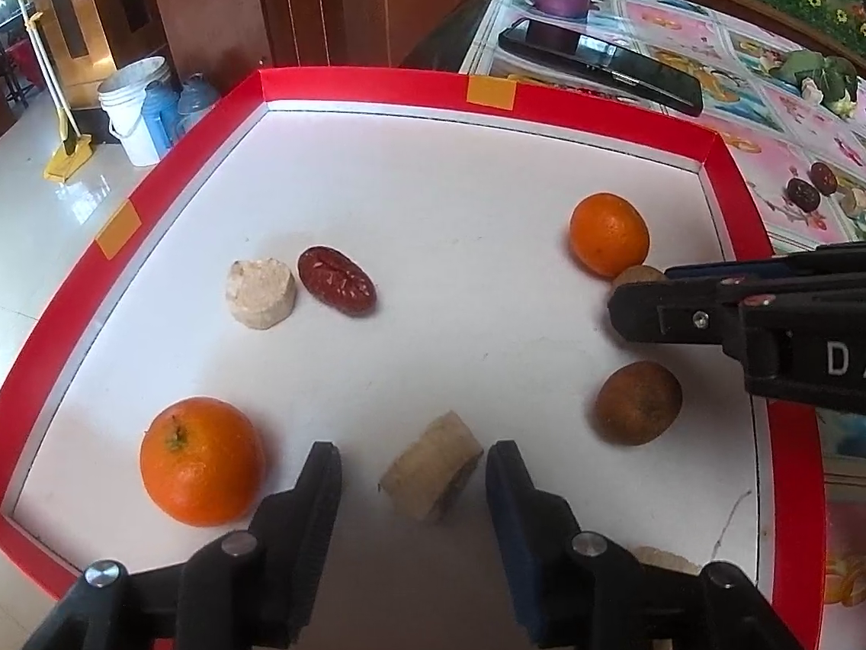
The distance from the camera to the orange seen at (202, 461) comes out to 10.2 cm.
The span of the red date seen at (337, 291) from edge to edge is 1.6 cm.
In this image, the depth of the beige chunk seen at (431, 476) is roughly 10.8 cm.
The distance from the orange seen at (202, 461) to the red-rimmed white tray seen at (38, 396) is 9.3 cm.
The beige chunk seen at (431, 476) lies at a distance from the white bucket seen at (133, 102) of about 174.6 cm.
